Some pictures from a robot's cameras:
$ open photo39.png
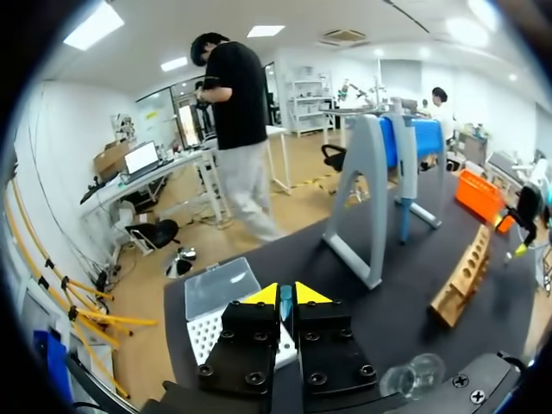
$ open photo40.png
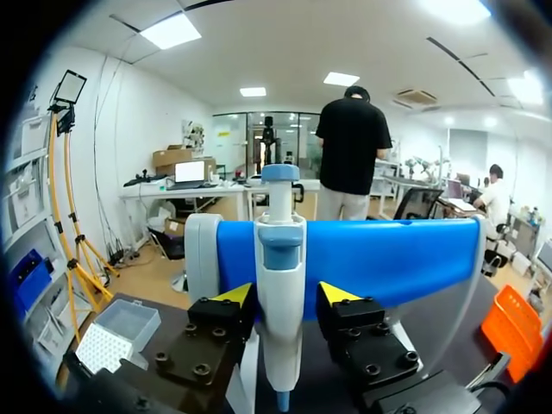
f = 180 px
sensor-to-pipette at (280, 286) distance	0.08 m.
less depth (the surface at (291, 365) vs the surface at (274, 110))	The surface at (291, 365).
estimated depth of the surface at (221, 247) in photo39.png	1.55 m.
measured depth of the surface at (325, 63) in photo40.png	2.18 m.
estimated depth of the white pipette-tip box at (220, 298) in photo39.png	0.30 m.
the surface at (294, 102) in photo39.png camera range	3.83 m.
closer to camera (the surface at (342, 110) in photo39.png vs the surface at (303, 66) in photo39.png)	The surface at (342, 110) in photo39.png.
